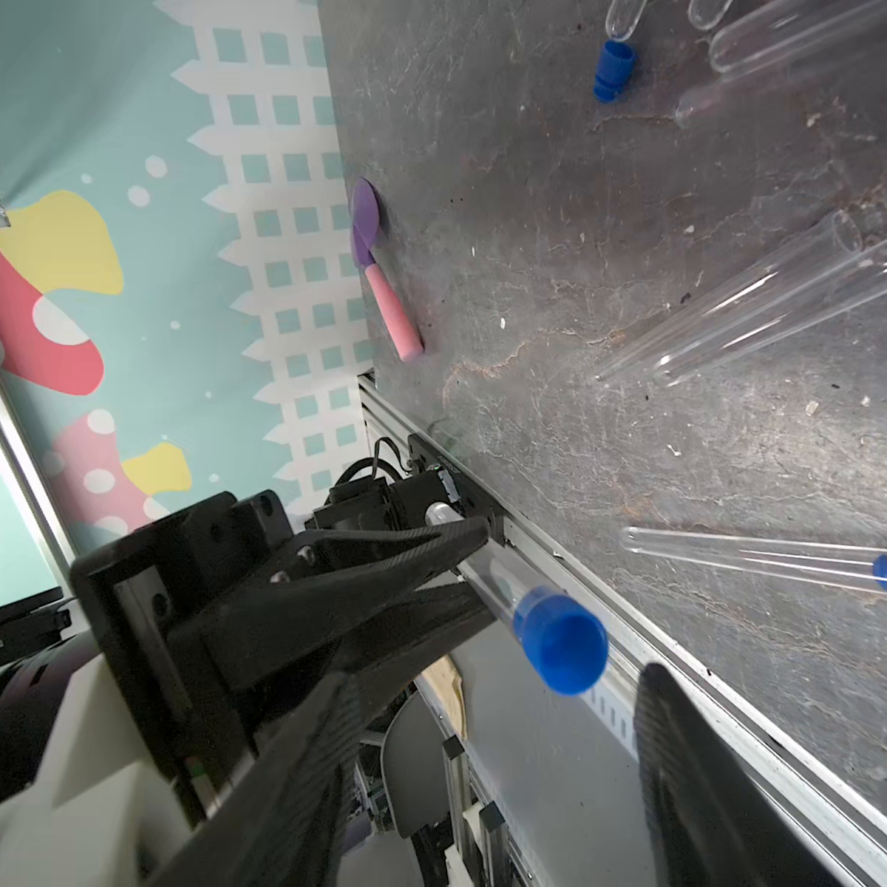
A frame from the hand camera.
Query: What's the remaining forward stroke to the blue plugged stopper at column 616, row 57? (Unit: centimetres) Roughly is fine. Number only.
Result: 21
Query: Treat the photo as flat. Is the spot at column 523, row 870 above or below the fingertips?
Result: Below
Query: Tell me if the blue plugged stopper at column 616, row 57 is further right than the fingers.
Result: Yes
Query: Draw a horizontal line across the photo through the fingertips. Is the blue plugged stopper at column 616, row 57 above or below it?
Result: Above
